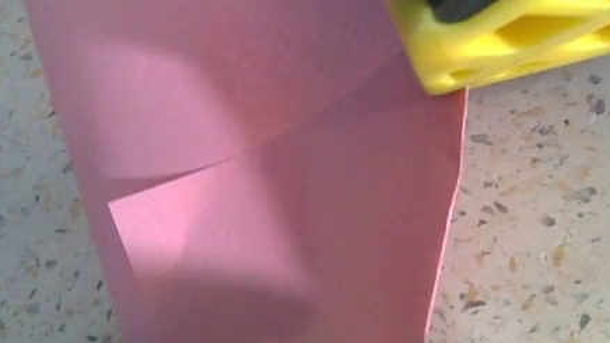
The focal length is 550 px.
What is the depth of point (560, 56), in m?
0.071
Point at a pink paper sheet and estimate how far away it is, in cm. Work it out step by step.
Position in the image: (265, 158)
Edge pixels: (92, 232), (462, 122)
Size in pixels = √((462 - 92)² + (232 - 122)²) = 386 px
Physical size ≈ 8.5 cm
Distance = focal length × physical size / size in pixels = 550 × 8.5 / 386 = 12.1 cm
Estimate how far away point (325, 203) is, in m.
0.112
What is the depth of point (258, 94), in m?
0.123
